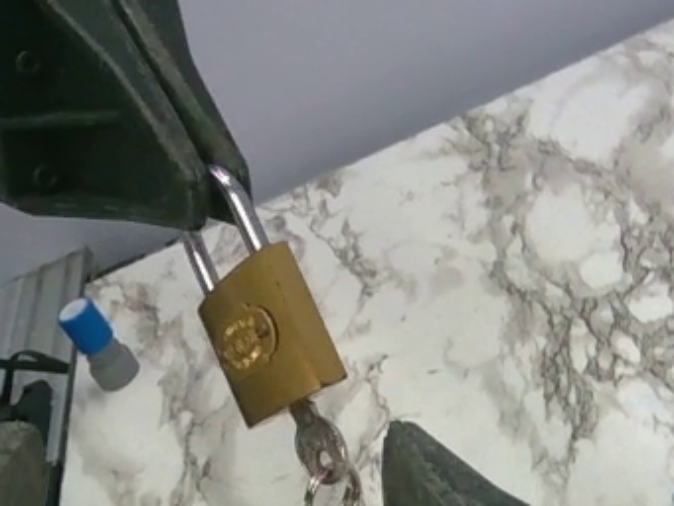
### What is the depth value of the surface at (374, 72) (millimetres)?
748 millimetres, roughly.

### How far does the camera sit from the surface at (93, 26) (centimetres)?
Looks like 20.0 centimetres.

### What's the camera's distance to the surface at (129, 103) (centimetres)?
Roughly 19.2 centimetres from the viewpoint.

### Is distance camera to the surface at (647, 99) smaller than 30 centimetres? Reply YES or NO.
NO

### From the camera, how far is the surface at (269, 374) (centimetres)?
Approximately 17.3 centimetres.

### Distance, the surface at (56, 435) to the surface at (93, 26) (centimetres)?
Best guess: 42.9 centimetres.

